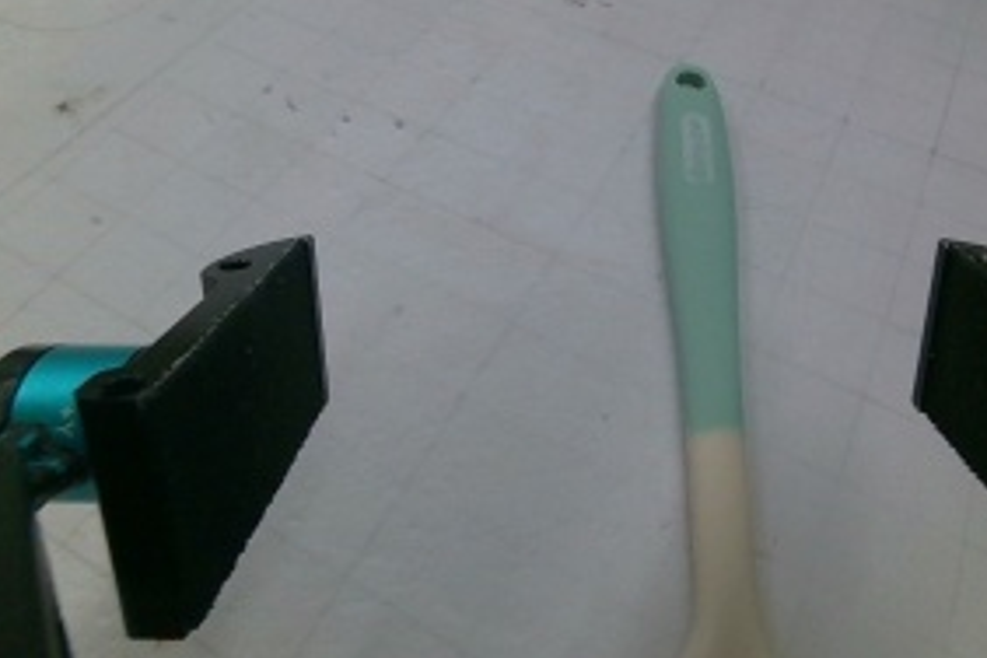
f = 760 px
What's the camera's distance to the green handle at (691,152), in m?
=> 0.190
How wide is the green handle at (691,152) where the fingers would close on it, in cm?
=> 1.7
